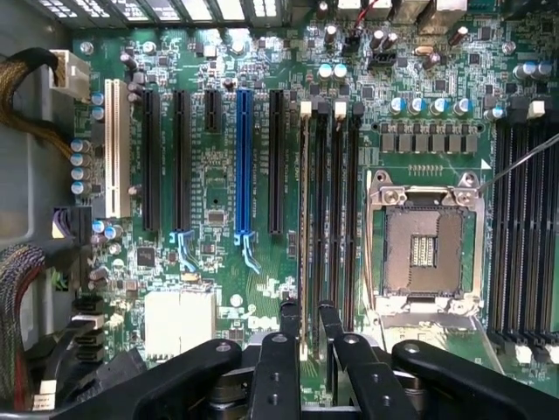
Operator: At what distance from the camera does the empty processor socket seen at 424,248 appear (centimetres)?
Robot: 22.0 cm
Operator: At what distance from the camera does the spot at pixel 317,283 appear (centimetres)?
Robot: 22.3 cm
Operator: At what distance from the camera does the ram seen at 305,219 appear (centimetres)?
Robot: 22.1 cm
Operator: At what distance from the camera does the spot at pixel 89,262 appear (centimetres)?
Robot: 22.7 cm
Operator: At what distance from the camera does the spot at pixel 280,65 appear (centimetres)?
Robot: 22.0 cm
Operator: At what distance from the camera does the spot at pixel 13,313 appear (centimetres)?
Robot: 15.4 cm
Operator: From the camera, how far is the spot at pixel 374,94 (centimetres)?
Robot: 21.8 cm
Operator: Compute the depth of the spot at pixel 234,98 in camera coordinates. Answer in centimetres.
Robot: 22.2 cm
